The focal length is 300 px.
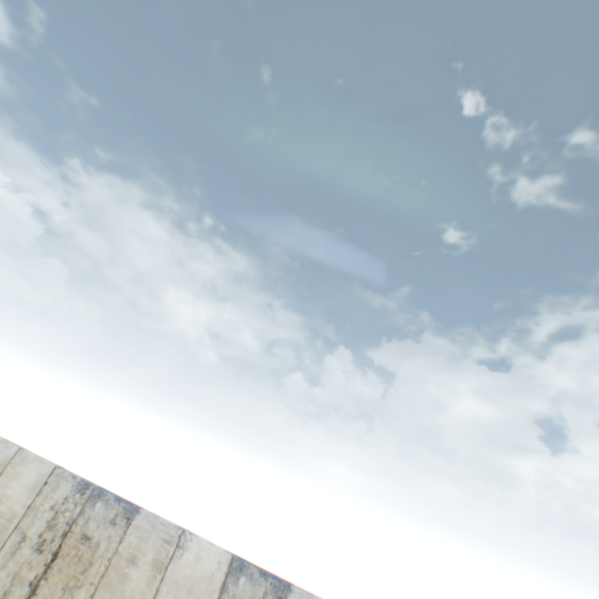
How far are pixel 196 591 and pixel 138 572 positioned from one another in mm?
1317

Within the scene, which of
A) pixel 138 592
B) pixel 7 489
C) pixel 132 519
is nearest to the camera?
pixel 138 592

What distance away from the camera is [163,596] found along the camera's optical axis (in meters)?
6.00

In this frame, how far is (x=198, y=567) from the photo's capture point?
6207 millimetres

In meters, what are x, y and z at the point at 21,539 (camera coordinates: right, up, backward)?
(-6.17, -5.34, -6.66)

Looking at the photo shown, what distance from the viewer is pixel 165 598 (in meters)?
5.99

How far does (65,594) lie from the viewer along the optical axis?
6117 millimetres

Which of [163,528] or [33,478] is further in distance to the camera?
[33,478]

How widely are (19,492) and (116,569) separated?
10.4 feet

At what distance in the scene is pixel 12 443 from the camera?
25.5 feet

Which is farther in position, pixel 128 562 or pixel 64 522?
pixel 64 522

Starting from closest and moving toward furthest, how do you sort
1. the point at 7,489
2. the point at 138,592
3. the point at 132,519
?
the point at 138,592 → the point at 132,519 → the point at 7,489

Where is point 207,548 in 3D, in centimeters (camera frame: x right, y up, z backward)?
(-196, -530, -636)

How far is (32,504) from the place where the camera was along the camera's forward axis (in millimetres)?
7000

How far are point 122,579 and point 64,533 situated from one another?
1743mm

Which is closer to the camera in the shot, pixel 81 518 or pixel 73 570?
pixel 73 570

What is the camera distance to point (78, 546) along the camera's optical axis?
21.4 ft

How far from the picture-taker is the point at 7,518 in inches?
271

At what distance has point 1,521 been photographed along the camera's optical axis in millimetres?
6863

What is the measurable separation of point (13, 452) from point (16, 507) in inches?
53.0

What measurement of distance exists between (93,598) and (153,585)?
1229 mm

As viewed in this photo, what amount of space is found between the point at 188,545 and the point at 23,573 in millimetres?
3505

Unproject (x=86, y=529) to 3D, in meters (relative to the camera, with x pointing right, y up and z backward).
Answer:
(-4.75, -5.12, -6.68)
